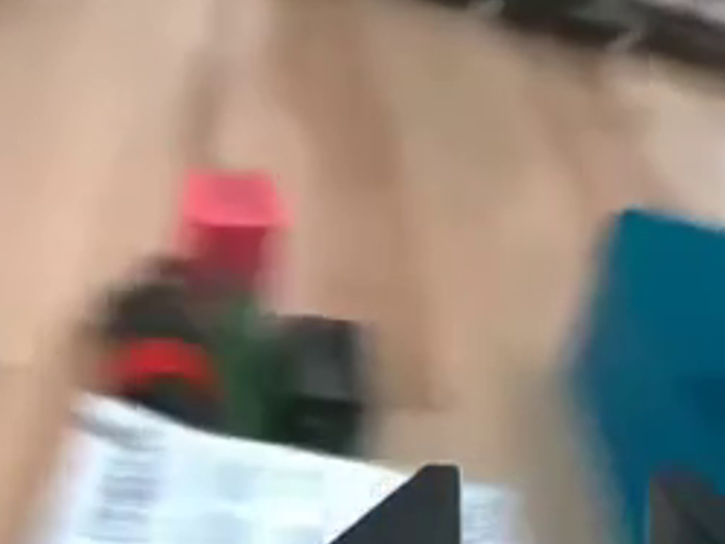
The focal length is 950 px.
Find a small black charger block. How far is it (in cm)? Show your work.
Pixel: (324, 350)
Edge pixels: (280, 386), (365, 386)
Apparent size = 365 − 280 = 85 px
True size ≈ 2.7 cm
Depth = focal length × true size / apparent size = 950 × 2.7 / 85 = 30.2 cm
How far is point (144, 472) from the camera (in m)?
0.233
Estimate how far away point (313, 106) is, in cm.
49.6
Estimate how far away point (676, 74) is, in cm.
69.2
